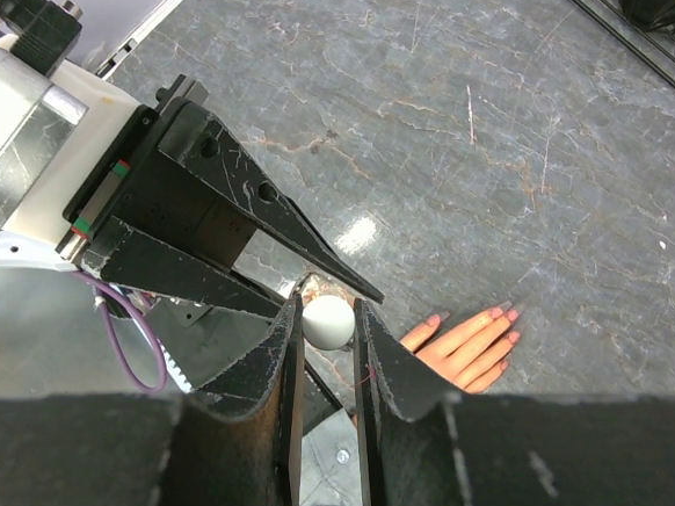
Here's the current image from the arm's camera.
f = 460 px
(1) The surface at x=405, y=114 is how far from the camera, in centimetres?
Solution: 50.8 cm
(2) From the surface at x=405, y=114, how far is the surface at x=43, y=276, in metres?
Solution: 0.495 m
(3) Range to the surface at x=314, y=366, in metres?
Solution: 0.497 m
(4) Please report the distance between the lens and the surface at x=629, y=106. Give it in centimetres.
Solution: 46.2 cm
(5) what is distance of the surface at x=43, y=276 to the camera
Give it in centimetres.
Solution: 57.6 cm
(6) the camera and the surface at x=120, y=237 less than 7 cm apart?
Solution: No
